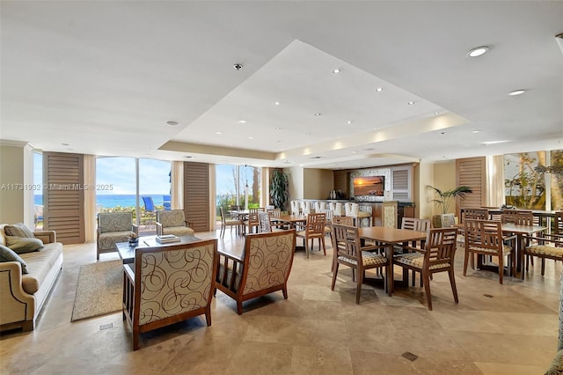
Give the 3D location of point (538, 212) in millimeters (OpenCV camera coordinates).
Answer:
(6024, 587, 5918)

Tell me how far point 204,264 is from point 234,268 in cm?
58

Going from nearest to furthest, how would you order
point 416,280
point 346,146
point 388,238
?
point 388,238 < point 416,280 < point 346,146

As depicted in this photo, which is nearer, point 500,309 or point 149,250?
point 149,250

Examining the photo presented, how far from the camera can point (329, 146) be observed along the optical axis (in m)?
6.97

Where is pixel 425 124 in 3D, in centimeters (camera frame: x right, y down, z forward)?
(273, -120, 480)

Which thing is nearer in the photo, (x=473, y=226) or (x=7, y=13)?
(x=7, y=13)

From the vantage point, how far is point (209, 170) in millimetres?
9305

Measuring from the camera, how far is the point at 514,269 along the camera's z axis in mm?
4168

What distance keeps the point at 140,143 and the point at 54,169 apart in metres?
3.23

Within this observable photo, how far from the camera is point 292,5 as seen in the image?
59.1 inches

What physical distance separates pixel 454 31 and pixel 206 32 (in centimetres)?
173

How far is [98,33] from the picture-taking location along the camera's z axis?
1780 millimetres

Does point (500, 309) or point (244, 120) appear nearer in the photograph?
point (500, 309)

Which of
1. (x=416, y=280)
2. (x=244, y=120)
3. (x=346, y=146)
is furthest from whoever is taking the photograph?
(x=346, y=146)

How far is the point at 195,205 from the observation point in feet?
29.6

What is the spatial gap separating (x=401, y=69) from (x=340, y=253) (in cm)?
241

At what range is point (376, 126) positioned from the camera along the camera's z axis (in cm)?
539

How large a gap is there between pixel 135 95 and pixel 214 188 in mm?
6636

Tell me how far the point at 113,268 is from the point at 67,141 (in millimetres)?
2962

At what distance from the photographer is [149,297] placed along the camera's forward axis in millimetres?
2297

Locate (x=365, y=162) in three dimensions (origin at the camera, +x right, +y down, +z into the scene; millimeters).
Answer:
(2872, -857, 8641)

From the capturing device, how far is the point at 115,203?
866cm
